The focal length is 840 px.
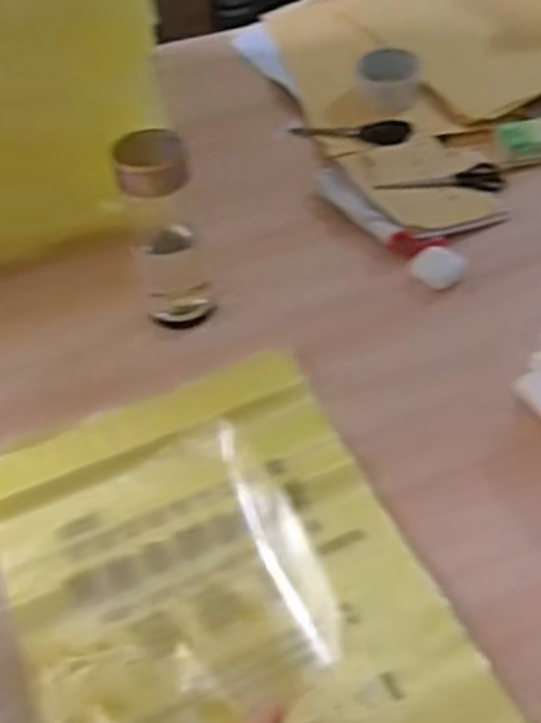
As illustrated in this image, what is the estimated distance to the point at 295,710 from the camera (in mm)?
481

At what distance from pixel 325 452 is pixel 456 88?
0.624 m

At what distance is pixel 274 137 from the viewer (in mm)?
1085

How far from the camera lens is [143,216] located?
804mm

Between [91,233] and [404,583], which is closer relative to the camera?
[404,583]

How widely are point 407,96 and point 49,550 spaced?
2.394ft

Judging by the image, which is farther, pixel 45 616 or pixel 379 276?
pixel 379 276

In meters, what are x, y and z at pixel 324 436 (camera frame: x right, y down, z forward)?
(0.049, 0.066, 0.739)

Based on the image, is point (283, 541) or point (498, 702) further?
point (283, 541)

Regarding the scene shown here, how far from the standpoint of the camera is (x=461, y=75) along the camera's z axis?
1.125 m

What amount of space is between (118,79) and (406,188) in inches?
13.47

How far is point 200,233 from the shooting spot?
0.920 m

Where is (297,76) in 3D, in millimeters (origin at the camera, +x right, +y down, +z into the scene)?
(42, -410, 1213)

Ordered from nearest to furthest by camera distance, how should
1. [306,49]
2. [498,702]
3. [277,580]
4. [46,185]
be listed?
[498,702]
[277,580]
[46,185]
[306,49]

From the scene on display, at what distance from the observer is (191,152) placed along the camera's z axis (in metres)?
1.046

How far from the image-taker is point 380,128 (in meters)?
1.059

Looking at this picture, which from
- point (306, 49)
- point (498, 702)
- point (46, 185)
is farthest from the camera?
point (306, 49)

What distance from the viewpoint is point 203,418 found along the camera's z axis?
76.5 cm

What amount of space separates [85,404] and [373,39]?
757mm

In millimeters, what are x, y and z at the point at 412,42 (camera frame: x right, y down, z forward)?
(209, -466, 1212)

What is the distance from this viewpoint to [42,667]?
0.610 meters

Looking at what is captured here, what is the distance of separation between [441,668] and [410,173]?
60.0cm

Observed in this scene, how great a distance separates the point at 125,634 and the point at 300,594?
0.132 m
